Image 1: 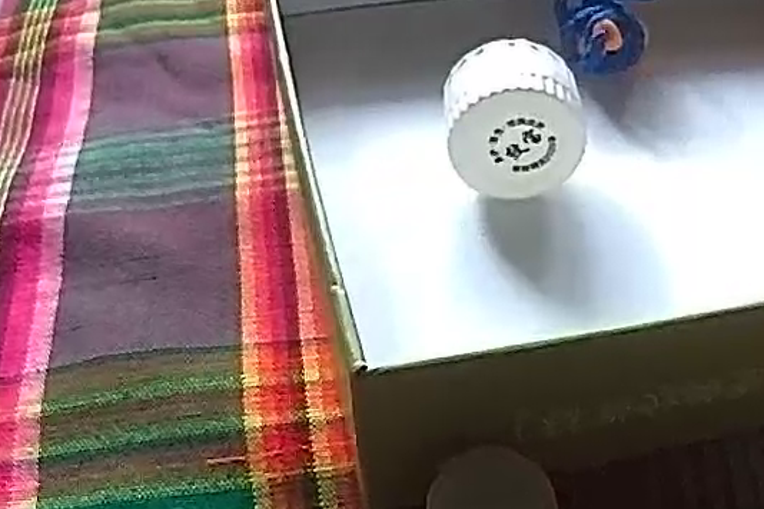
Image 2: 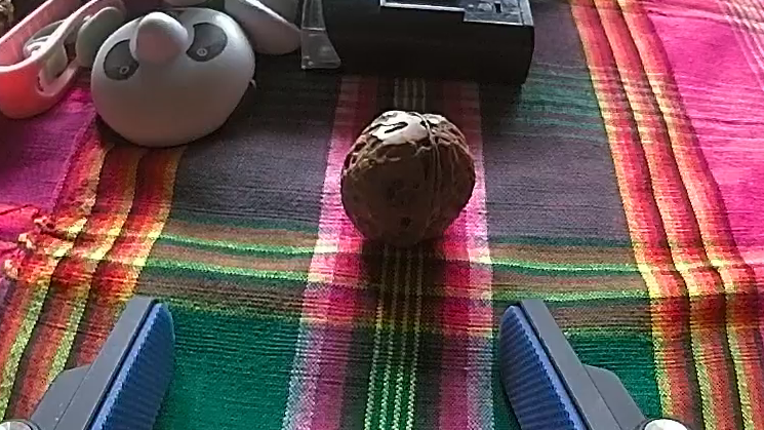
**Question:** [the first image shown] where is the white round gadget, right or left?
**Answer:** right

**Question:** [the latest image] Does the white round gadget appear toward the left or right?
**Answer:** left

